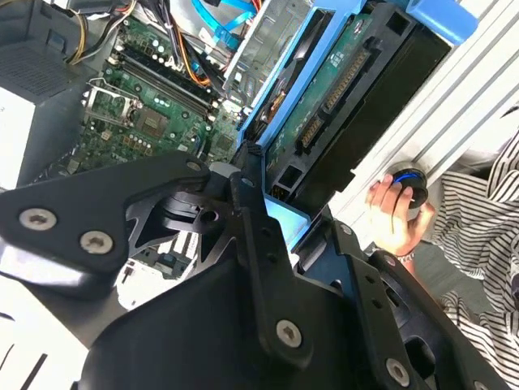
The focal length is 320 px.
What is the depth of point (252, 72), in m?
0.448
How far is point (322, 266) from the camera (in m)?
0.117
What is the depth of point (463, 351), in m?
0.086
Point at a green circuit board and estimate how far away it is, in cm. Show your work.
Location: (345, 49)
Edge pixels: (266, 176), (368, 15)
Apparent span = √((368 − 266)² + (176 − 15)²) = 191 px
Real span ≈ 7.0 cm
Distance from the camera = focal length × real span ÷ apparent span = 320 × 7.0 ÷ 191 = 11.7 cm
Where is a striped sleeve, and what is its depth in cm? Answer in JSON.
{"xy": [492, 332], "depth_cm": 66.6}
